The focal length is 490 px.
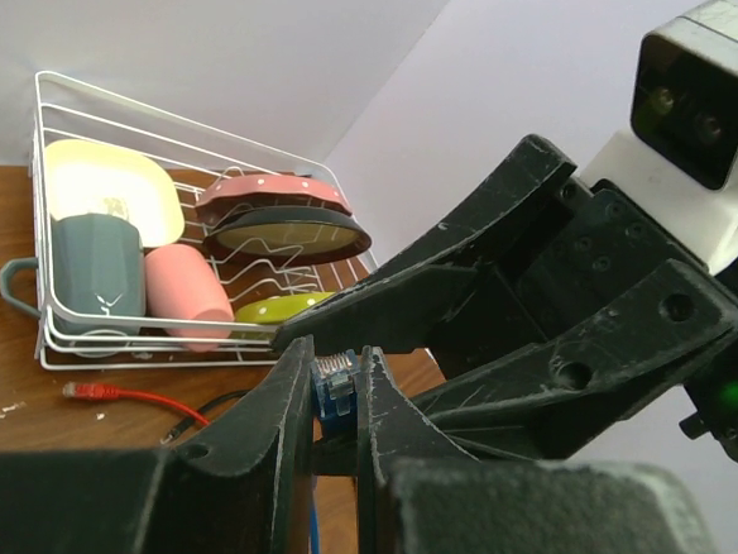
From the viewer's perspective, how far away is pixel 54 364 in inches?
17.23

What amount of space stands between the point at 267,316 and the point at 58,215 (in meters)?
0.22

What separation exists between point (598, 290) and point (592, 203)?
0.03 metres

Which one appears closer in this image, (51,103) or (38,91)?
(38,91)

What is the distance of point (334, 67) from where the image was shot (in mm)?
764

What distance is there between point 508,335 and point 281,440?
12.9cm

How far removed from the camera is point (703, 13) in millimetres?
146

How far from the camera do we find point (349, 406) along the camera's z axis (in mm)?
131

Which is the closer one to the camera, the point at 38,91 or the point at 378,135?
the point at 38,91

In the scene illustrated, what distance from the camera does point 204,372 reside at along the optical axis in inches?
21.02

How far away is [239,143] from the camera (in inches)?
30.17

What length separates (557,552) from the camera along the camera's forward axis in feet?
0.10

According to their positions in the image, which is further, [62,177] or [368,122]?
[368,122]

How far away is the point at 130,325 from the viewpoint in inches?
16.43

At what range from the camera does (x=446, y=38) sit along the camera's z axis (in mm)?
812

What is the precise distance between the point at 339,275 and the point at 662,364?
694mm

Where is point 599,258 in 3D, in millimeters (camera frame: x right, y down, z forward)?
(79, -6, 169)

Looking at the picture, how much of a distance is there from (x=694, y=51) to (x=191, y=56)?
1.884 ft

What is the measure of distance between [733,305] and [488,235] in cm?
7.7

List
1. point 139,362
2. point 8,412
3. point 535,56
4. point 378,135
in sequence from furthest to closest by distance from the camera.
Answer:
point 378,135
point 535,56
point 139,362
point 8,412

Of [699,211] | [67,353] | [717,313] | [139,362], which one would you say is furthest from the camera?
[139,362]

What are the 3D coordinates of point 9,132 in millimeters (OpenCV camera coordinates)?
(-381, -153, 512)

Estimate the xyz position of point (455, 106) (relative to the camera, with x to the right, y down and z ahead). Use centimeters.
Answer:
(14.5, -28.5, 82.2)
